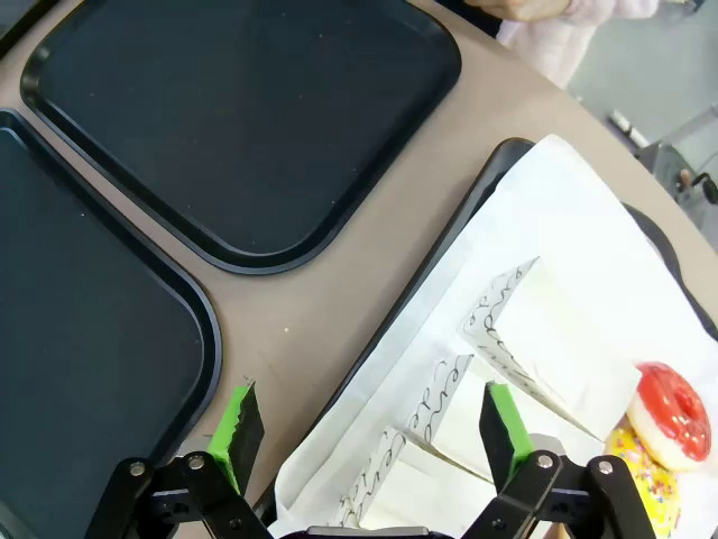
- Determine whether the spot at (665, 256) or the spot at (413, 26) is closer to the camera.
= spot at (665, 256)
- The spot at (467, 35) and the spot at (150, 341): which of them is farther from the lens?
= spot at (467, 35)
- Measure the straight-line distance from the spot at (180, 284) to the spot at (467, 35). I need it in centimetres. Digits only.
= 28.8
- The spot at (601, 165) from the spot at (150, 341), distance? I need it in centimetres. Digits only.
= 34.1
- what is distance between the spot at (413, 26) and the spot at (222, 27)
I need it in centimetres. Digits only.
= 15.7
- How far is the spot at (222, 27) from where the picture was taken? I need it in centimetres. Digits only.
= 28.4
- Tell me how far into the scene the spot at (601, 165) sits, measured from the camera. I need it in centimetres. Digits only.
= 26.5
